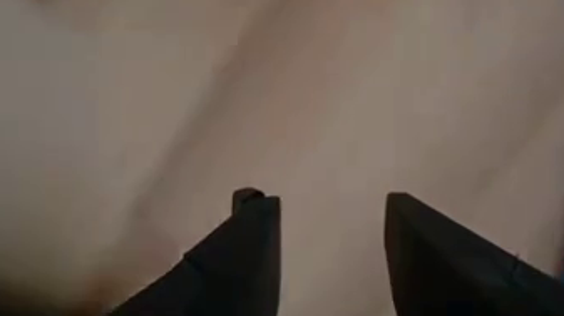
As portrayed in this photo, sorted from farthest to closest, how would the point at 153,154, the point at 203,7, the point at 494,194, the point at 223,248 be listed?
the point at 494,194
the point at 153,154
the point at 203,7
the point at 223,248

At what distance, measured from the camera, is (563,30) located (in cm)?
23.8

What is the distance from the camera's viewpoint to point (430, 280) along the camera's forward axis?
8.2 centimetres

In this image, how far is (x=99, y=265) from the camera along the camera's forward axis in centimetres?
23.3

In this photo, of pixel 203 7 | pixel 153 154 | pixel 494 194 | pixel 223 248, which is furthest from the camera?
pixel 494 194

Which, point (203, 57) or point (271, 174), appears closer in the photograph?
point (203, 57)

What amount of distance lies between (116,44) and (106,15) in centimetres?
1.1

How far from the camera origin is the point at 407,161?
0.815ft

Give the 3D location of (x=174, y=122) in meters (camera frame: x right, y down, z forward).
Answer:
(-0.042, -0.014, 0.214)

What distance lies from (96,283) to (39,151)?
0.214 ft

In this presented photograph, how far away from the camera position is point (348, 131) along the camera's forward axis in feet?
0.768

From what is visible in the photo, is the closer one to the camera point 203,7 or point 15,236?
point 203,7

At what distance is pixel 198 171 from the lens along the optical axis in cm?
22.5

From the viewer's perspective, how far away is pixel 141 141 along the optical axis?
214 mm

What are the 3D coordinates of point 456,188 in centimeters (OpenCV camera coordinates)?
(8.4, 1.4, 26.2)

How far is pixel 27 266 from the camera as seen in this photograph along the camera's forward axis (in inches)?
8.87

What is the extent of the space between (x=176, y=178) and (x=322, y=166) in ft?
0.206

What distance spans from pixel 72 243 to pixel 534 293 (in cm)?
19.8

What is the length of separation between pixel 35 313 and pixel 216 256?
194mm

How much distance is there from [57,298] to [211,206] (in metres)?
0.076

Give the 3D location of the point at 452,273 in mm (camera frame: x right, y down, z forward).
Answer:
(23, 16, 75)

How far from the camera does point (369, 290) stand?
276 mm
